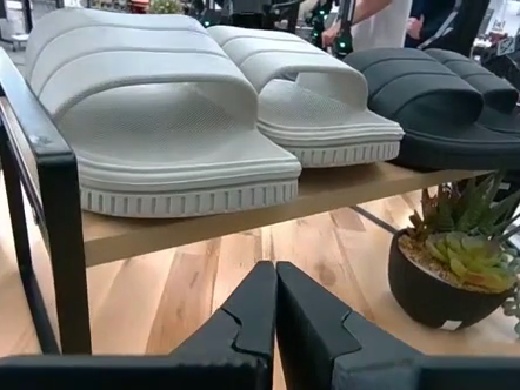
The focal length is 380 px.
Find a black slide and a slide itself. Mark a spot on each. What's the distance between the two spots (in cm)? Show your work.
Black slide: pixel (422, 95), depth ~ 25.4 cm
Slide itself: pixel (134, 58), depth ~ 16.3 cm
Difference in the image plane ~ 16.7 cm
Depth difference = 25.4 - 16.3 = 9.1 cm
Total distance = sqrt(difference in the image plane**2 + depth difference**2) = sqrt(16.7**2 + 9.1**2) = 19.0 cm
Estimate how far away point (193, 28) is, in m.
0.203
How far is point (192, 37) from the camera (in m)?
0.192
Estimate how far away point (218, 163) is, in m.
0.142
